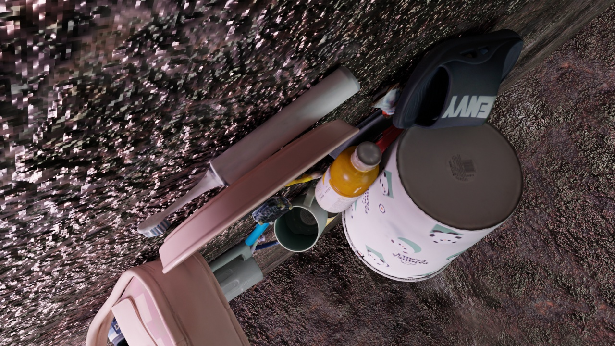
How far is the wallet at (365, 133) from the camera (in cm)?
66.6
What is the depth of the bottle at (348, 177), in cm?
67.7
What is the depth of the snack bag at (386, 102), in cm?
55.9
